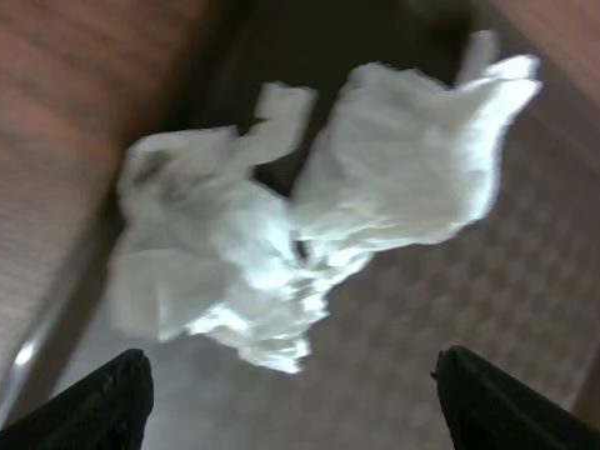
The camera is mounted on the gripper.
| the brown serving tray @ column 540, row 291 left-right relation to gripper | right |
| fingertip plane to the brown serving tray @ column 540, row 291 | 12.0 centimeters |
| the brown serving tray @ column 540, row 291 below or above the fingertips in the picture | above |
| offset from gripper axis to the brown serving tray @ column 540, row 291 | right by 14.3 centimeters and down by 6.3 centimeters |
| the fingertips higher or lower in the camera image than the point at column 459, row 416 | higher |
